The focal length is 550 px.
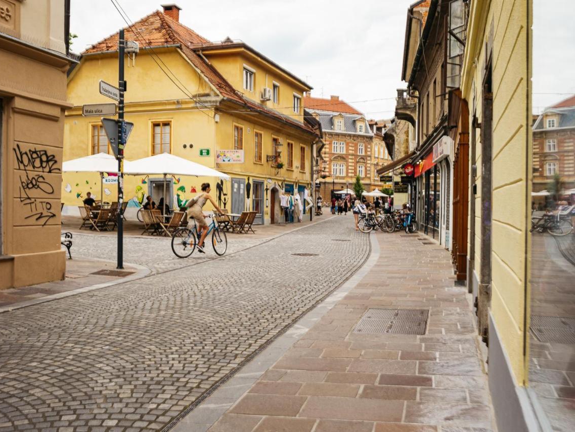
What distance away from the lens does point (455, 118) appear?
9.84 metres

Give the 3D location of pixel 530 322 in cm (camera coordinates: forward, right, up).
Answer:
(221, 97, -42)

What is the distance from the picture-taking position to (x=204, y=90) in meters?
25.0

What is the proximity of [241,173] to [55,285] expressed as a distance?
62.0 feet

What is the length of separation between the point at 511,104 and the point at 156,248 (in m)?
13.3

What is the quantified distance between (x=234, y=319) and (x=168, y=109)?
819 inches

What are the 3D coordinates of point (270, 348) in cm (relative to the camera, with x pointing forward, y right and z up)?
(522, -16, -124)

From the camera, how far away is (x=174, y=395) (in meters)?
3.93

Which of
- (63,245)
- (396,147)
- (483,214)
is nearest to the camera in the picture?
(483,214)

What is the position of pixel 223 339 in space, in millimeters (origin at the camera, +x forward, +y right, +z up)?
(5509, -638, -1227)

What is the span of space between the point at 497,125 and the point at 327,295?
498cm

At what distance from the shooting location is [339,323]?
6.27m

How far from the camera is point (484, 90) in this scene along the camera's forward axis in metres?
4.91

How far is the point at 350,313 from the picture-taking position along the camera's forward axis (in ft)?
22.3

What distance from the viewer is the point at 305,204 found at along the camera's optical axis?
1499 inches

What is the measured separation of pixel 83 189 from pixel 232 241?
40.7 feet

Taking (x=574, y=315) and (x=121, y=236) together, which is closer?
(x=574, y=315)

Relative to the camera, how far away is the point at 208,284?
9.06m

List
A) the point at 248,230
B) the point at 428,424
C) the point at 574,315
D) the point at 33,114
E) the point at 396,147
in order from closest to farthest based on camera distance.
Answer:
the point at 574,315 → the point at 428,424 → the point at 33,114 → the point at 248,230 → the point at 396,147

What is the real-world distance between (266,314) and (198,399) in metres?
2.93

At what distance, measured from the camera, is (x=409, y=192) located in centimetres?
3273

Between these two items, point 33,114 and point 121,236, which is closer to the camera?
point 33,114

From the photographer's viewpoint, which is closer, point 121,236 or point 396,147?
point 121,236
